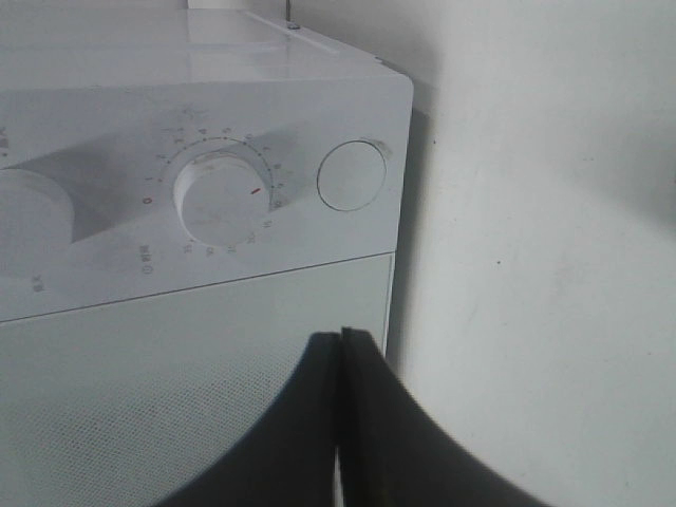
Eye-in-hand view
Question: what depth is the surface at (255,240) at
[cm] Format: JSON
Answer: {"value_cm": 24.8}

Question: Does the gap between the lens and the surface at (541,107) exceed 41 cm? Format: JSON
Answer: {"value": false}

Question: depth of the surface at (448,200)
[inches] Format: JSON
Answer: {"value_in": 10.2}

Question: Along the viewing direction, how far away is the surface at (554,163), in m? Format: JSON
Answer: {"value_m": 0.193}

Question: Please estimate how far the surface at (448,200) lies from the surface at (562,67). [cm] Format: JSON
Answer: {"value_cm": 8.9}

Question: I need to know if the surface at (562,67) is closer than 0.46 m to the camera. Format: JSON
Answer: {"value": true}

